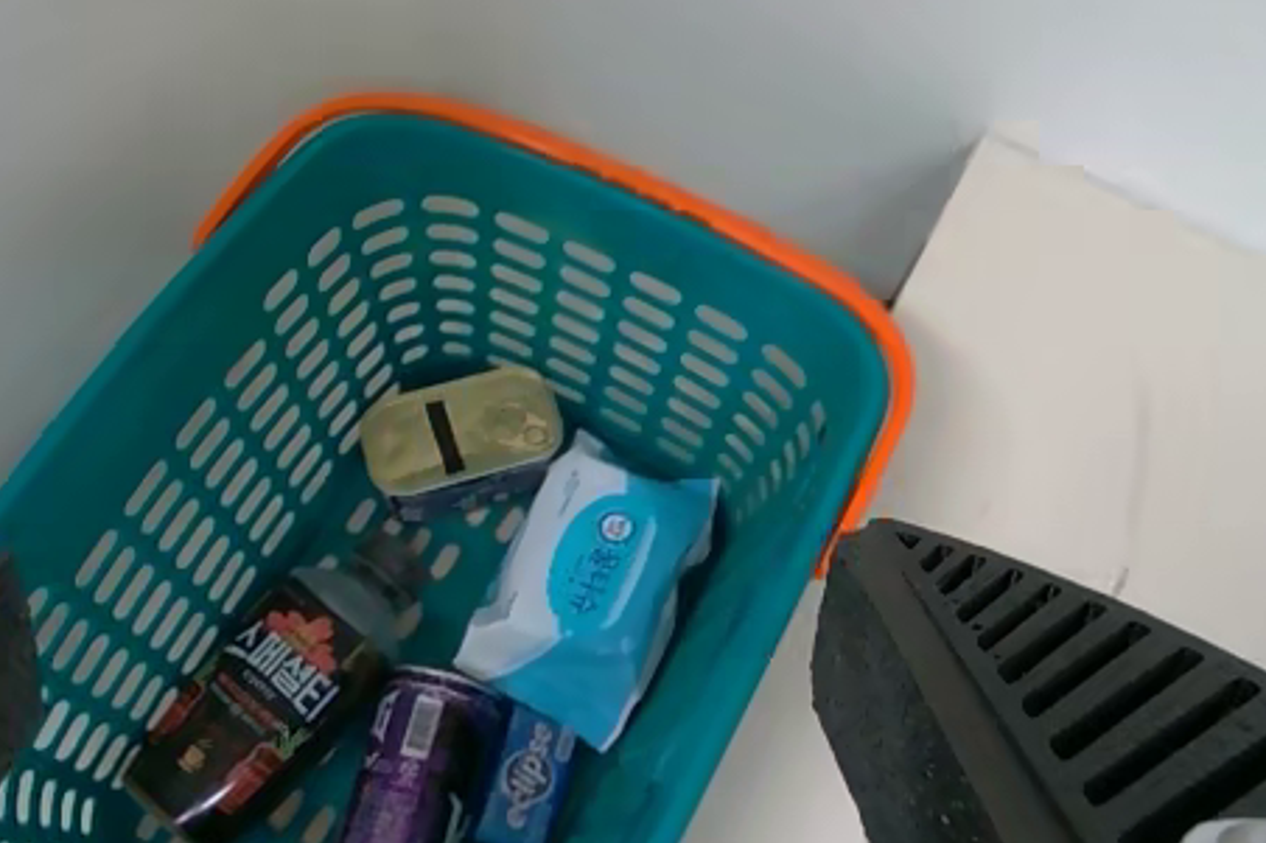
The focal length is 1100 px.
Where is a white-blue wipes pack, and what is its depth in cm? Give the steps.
Location: (572, 625)
Endpoints: (531, 707), (649, 481)
Size in pixels = sqrt((649 - 531)**2 + (707 - 481)**2) = 255 px
Physical size ~ 12.7 cm
Depth = focal length * physical size / size in pixels = 1100 * 12.7 / 255 = 54.8 cm
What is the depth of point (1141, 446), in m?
0.456
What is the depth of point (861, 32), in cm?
51.2
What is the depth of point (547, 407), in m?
0.565
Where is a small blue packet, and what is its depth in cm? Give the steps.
Location: (536, 757)
Endpoints: (495, 775), (565, 794)
Size in pixels = sqrt((565 - 495)**2 + (794 - 775)**2) = 73 px
Physical size ~ 3.4 cm
Depth = focal length * physical size / size in pixels = 1100 * 3.4 / 73 = 51.2 cm
